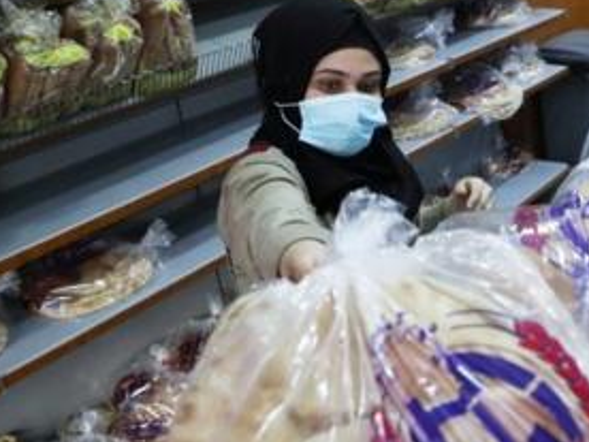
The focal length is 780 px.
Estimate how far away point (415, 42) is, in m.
2.75
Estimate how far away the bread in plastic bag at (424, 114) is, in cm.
274.0
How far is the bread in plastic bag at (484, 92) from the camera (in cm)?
302.3
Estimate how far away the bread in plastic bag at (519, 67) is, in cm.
327.0
